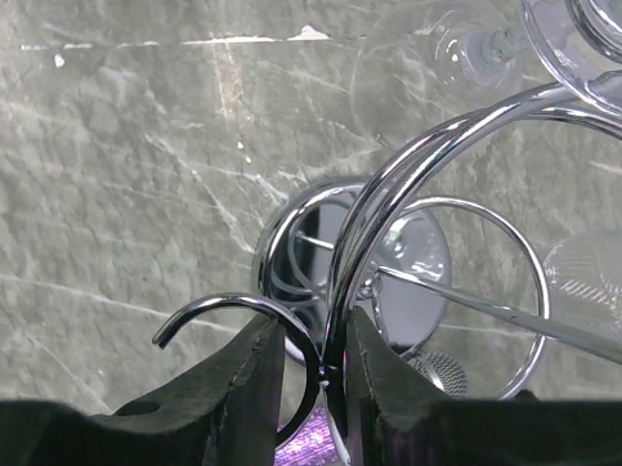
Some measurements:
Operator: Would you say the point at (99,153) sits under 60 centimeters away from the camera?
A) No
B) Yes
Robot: B
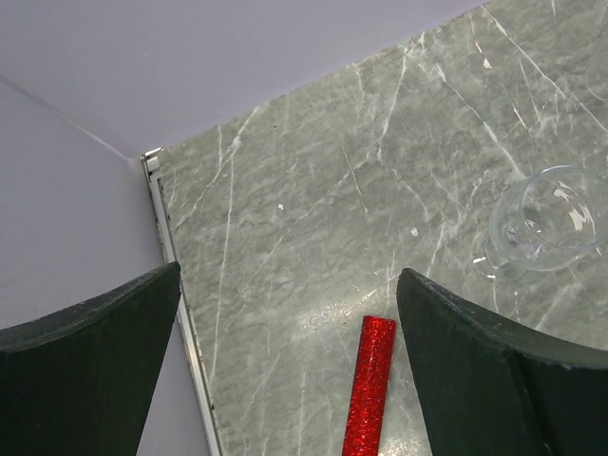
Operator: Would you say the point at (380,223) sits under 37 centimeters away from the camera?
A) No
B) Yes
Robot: A
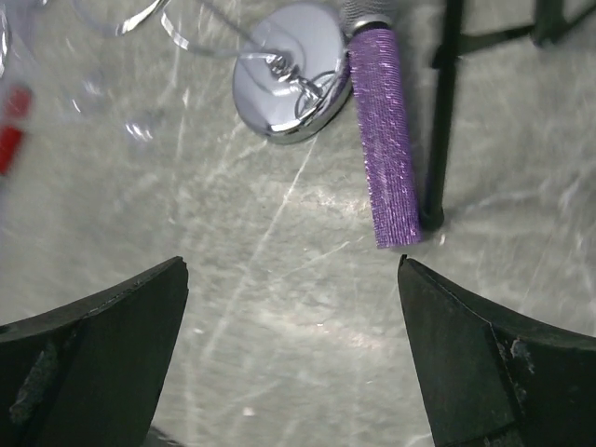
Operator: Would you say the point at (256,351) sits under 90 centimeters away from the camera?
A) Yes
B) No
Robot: A
